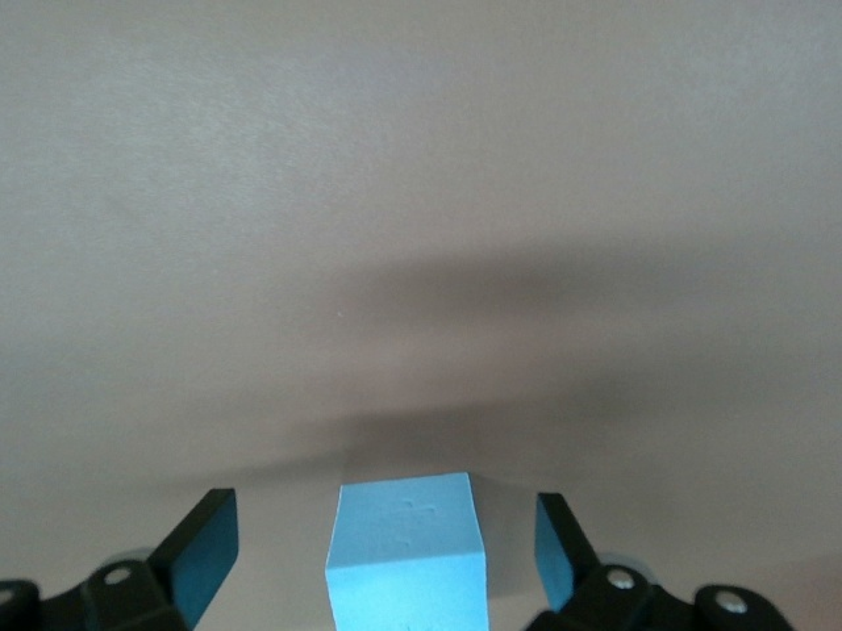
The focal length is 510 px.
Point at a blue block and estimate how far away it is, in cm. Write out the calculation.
Location: (404, 568)
Edges: (328, 560), (483, 551)
Size in the image = sqrt((483 - 328)**2 + (560 - 551)**2) = 155 px
Real size ~ 5.9 cm
Distance from the camera = focal length * real size / size in the image = 510 * 5.9 / 155 = 19.4 cm
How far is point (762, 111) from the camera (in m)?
0.218
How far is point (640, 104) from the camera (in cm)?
21.5
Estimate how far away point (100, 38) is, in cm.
20.0
